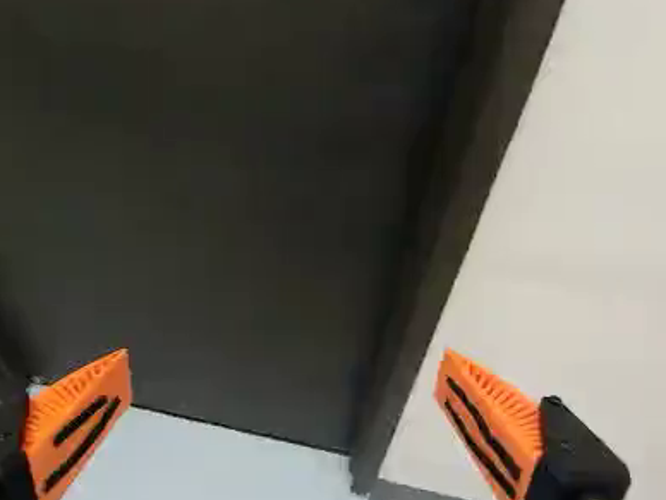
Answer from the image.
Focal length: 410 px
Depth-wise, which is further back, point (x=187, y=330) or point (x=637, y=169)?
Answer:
point (x=187, y=330)
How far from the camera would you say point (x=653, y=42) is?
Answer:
36.6 cm
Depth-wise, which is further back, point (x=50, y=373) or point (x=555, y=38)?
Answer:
point (x=50, y=373)
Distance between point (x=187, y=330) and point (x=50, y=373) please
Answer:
48.0 cm
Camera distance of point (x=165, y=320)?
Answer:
71.5 cm
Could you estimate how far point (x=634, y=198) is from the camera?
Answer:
43.9 cm
